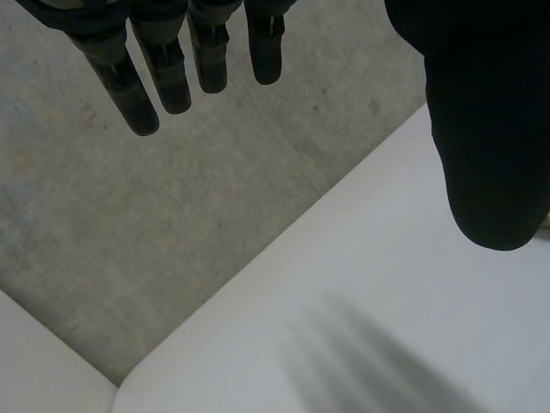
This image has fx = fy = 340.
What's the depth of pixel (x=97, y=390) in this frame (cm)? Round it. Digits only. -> 59
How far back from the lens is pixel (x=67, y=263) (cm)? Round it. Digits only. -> 63
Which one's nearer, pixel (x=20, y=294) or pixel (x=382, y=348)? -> pixel (x=382, y=348)
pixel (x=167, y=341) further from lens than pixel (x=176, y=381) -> Yep
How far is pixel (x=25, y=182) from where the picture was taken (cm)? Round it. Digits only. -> 60
